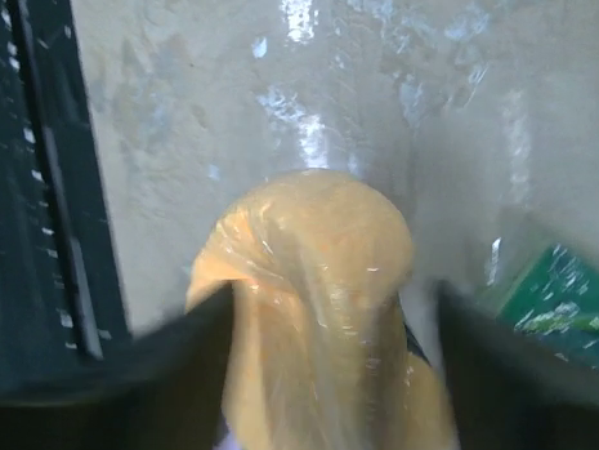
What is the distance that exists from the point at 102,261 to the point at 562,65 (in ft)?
0.900

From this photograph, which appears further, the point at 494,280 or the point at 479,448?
the point at 494,280

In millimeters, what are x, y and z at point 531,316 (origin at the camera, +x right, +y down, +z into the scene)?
(89, 35, 187)

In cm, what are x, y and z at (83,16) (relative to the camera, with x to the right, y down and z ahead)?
(-12.1, -11.7, 29.4)

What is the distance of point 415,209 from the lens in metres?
0.255

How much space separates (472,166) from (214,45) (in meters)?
0.149

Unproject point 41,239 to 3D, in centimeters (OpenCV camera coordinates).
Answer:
(-15.8, 0.9, 32.3)

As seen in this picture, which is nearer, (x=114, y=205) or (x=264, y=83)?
(x=264, y=83)

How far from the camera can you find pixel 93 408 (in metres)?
0.068

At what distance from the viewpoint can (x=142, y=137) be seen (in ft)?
0.967

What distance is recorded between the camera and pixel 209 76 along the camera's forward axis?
0.909 feet

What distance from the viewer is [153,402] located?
0.089 m

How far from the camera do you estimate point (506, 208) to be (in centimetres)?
24.2

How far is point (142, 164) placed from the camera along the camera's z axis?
0.297 metres

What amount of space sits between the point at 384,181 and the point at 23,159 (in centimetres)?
21.8

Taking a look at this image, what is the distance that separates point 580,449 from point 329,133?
214 mm

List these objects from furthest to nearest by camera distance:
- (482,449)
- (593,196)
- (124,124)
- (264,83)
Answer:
(124,124) → (264,83) → (593,196) → (482,449)

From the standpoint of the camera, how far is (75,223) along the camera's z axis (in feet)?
1.038

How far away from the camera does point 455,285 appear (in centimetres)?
25.5

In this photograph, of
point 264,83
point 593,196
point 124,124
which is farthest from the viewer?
point 124,124

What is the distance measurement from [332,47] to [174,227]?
134 mm

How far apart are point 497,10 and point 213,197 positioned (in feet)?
0.571
